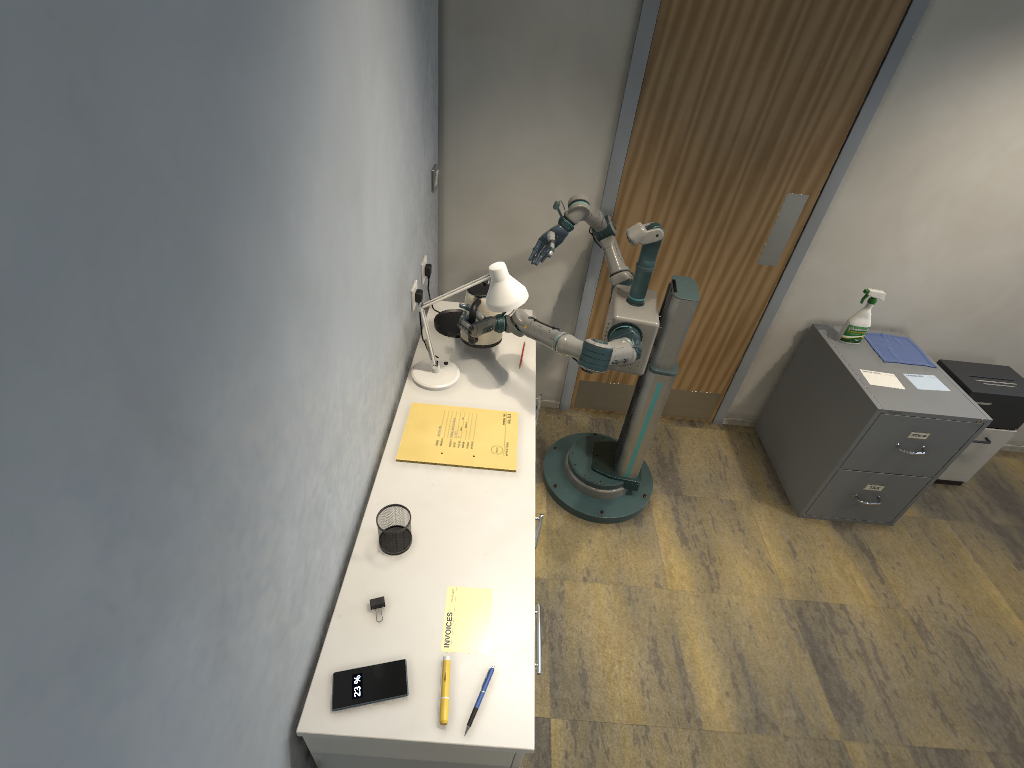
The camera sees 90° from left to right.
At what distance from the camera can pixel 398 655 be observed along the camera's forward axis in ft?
3.532

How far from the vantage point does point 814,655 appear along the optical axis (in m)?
1.952

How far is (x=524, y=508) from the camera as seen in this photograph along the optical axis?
1.397 m

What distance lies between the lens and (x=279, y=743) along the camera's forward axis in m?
0.918

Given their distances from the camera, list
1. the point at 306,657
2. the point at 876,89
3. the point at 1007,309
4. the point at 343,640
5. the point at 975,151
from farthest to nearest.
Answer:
the point at 1007,309 > the point at 975,151 > the point at 876,89 > the point at 343,640 > the point at 306,657

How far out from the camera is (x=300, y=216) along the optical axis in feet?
2.583

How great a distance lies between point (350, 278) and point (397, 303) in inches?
19.59

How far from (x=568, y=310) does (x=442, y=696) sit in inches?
72.40

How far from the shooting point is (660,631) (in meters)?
1.967

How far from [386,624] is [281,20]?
1.101 meters

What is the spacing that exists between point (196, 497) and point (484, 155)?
1842mm

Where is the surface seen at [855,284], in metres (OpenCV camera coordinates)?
(1.589, -0.460, 2.368)

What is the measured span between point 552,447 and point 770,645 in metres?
1.220

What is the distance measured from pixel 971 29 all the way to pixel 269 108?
234.2 cm

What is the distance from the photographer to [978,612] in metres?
2.160

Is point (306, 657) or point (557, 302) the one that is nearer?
point (306, 657)

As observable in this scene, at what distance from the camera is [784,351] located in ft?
8.588

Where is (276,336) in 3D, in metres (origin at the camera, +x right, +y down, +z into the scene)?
(-0.342, -0.069, 0.744)

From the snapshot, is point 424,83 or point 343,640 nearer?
point 343,640

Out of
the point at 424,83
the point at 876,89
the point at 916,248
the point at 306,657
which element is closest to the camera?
the point at 306,657

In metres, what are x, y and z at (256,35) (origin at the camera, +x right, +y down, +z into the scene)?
(-0.305, -0.415, 0.610)

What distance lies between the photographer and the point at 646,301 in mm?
1920

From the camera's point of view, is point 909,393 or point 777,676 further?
point 909,393
